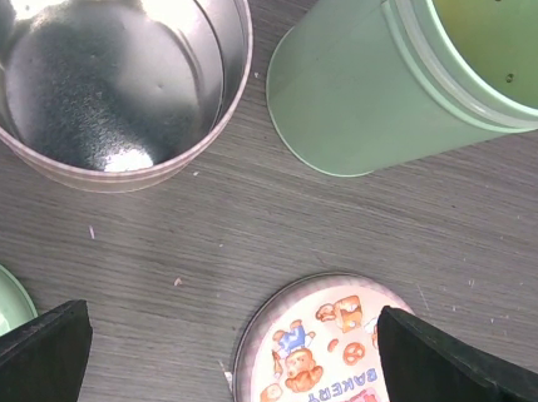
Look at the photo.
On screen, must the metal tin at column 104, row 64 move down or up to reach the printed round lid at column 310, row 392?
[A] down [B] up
A

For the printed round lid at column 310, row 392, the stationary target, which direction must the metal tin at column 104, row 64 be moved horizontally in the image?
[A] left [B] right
B

